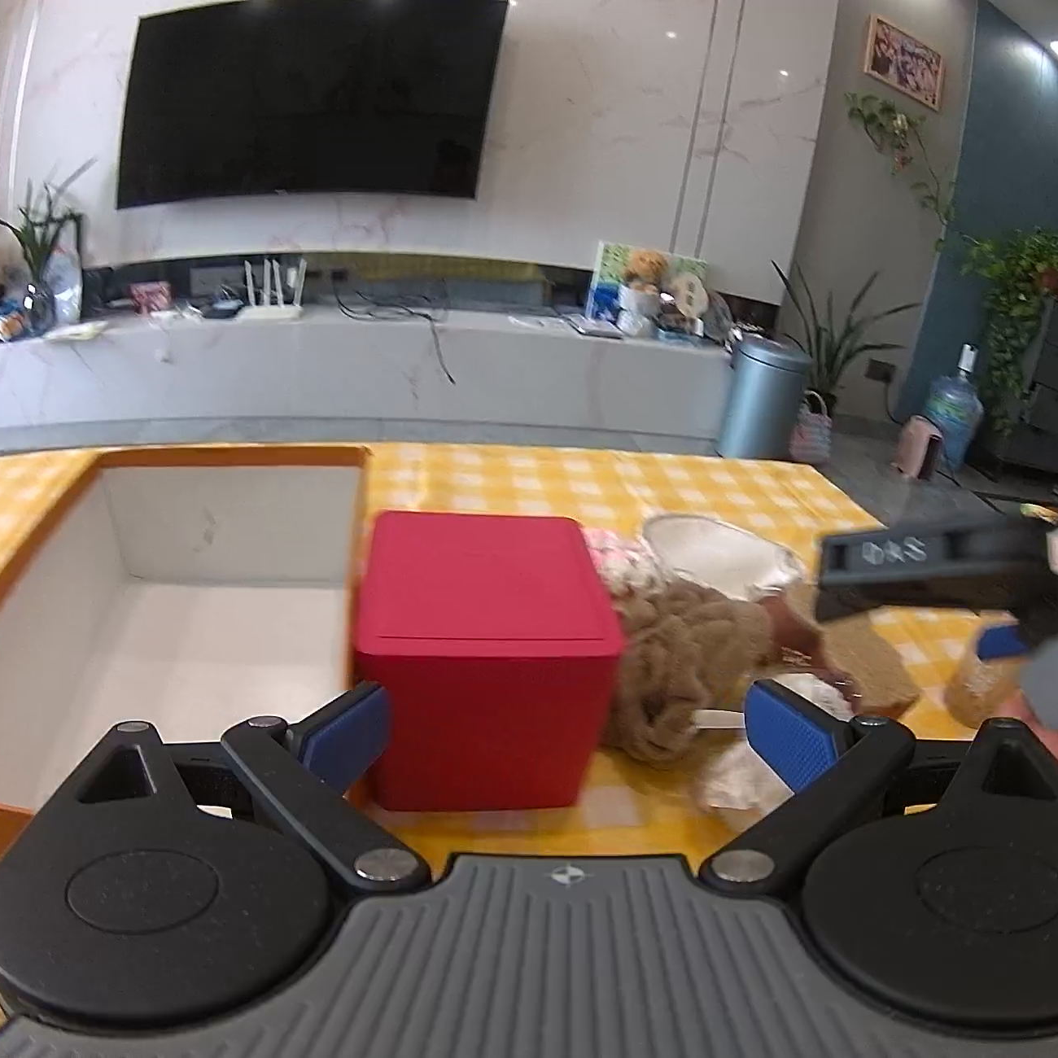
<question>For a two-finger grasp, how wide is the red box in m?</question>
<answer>0.10 m</answer>
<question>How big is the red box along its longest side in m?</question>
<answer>0.15 m</answer>
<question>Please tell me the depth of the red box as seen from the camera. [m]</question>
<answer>0.24 m</answer>
